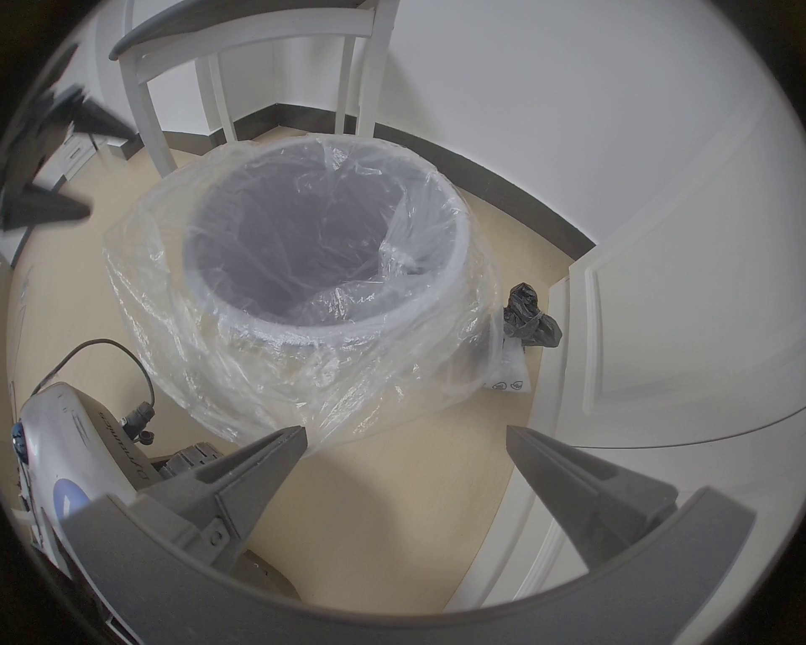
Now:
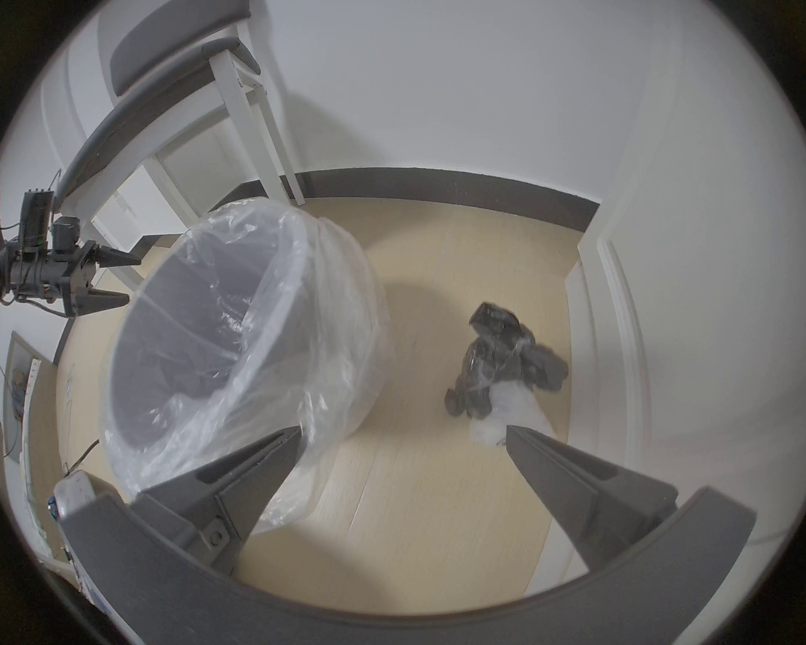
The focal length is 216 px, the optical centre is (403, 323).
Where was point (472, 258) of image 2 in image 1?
[488, 249]
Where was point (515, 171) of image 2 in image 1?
[540, 193]
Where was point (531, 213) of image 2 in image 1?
[537, 229]
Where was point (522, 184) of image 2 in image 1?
[541, 205]
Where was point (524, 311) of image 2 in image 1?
hidden
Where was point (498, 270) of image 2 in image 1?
[505, 264]
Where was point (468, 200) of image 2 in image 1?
[493, 200]
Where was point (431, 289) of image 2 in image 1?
hidden
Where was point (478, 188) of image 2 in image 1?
[505, 193]
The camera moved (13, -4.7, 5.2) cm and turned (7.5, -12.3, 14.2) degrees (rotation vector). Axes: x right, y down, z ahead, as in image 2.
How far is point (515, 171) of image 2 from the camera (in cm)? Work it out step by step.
Same point in image 1: (540, 193)
Lens distortion: too large to triangulate
Depth ≈ 39.6 cm
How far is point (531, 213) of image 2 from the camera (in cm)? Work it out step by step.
Same point in image 1: (537, 229)
Lens distortion: too large to triangulate
Depth ≈ 45.9 cm
